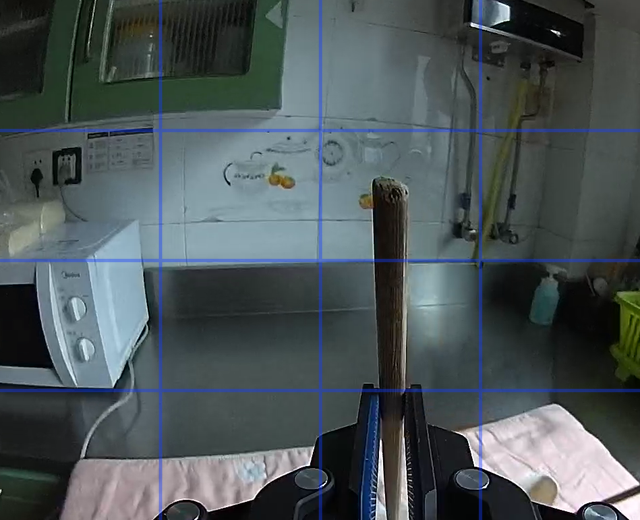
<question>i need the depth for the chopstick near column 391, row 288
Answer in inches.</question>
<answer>3.7</answer>
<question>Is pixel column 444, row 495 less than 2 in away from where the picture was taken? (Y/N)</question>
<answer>N</answer>
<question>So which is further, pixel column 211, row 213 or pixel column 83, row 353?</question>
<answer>pixel column 211, row 213</answer>
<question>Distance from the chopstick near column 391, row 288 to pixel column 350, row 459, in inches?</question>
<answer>1.6</answer>
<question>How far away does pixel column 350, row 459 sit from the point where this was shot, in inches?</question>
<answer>3.3</answer>
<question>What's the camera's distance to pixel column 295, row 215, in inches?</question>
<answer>40.0</answer>
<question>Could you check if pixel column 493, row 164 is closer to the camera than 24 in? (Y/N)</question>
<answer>N</answer>
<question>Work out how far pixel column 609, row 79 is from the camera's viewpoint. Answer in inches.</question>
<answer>33.6</answer>
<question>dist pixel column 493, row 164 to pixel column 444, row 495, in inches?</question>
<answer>43.8</answer>
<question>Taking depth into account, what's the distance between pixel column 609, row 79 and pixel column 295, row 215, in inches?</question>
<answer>36.6</answer>
